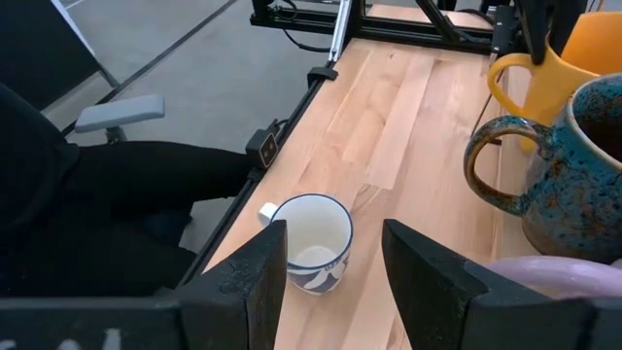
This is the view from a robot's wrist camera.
If someone said the flower-patterned white mug located at (321, 229) is to the right of the yellow mug located at (590, 58) in this photo, would they be right?
a. no b. yes
Answer:
a
Suppose the yellow mug located at (590, 58) gets packed so it sits right over the flower-patterned white mug located at (321, 229). In the photo, does the yellow mug located at (590, 58) move right or left?
a. right b. left
Answer:
b
Subtracting the camera distance of the flower-patterned white mug located at (321, 229) from that of the dark mug located at (569, 204), is the result positive or negative?
a. negative b. positive
Answer:
a
In a NumPy image array indexed as img[row, col] with row 0 at the top, is the row index of the yellow mug located at (590, 58) smaller than that of the dark mug located at (569, 204)?
a. yes b. no
Answer:
a
If the photo were rotated 90 degrees clockwise, which would be further left: the flower-patterned white mug located at (321, 229) or the yellow mug located at (590, 58)?
a. the yellow mug b. the flower-patterned white mug
Answer:
b
Is the dark mug located at (569, 204) lost if only the right half of the frame is kept?
a. no b. yes
Answer:
a
